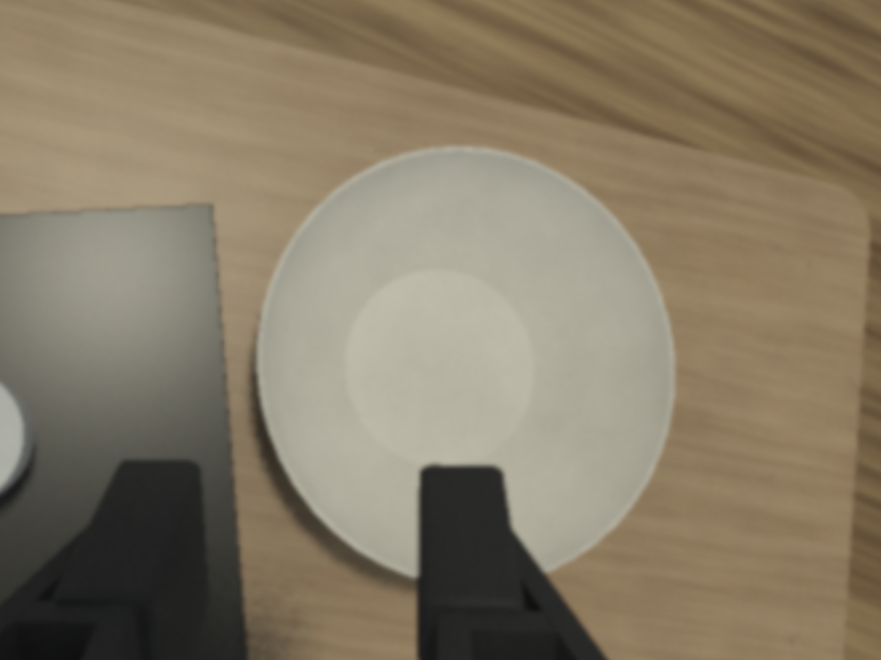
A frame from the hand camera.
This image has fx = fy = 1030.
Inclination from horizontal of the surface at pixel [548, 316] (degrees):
41°
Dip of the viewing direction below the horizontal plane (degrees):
72°
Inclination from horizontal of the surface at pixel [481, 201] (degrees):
48°
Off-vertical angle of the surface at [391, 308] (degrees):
90°
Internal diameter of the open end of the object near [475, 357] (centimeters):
12.8 centimeters
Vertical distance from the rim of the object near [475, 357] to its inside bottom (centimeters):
3.6 centimeters
